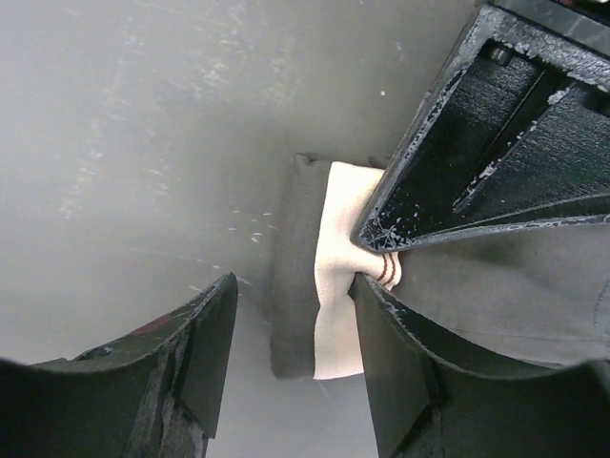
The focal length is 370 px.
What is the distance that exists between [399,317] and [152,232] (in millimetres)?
97

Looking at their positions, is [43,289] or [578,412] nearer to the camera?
[578,412]

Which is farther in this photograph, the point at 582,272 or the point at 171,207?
the point at 582,272

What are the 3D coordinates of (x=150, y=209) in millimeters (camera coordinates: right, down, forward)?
(-58, -9, 140)

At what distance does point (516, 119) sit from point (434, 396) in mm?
69

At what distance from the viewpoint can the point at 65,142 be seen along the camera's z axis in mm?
128

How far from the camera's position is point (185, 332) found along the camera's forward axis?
0.09 meters

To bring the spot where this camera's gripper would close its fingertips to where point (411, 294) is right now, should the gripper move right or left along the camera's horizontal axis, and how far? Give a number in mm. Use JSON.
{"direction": "right", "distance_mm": 48}

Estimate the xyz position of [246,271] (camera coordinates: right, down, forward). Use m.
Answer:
(-0.024, 0.016, 0.154)

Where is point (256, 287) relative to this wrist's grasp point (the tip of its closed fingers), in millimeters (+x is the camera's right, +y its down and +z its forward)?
(-16, 3, 8)

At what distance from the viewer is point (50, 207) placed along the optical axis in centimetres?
13.3

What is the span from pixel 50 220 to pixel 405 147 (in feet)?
0.41

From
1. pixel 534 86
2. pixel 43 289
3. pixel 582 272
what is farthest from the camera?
pixel 582 272

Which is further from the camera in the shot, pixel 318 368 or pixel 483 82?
pixel 318 368

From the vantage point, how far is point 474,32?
3.00 inches

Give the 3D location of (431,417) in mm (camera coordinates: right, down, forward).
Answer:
(21, 31, 62)

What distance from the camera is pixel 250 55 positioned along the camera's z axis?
0.13 m

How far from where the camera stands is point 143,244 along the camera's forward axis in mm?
143

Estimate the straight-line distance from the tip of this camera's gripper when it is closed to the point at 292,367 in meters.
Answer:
0.04

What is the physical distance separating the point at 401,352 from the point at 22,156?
0.14 m

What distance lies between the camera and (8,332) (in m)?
0.14

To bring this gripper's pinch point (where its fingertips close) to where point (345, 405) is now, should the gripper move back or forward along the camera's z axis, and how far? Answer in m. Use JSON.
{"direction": "forward", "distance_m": 0.035}

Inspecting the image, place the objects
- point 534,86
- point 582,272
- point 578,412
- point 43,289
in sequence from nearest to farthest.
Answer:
1. point 578,412
2. point 534,86
3. point 43,289
4. point 582,272

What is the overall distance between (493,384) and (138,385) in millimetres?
49

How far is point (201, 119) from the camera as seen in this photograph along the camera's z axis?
13.4 centimetres

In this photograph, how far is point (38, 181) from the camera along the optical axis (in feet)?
0.42
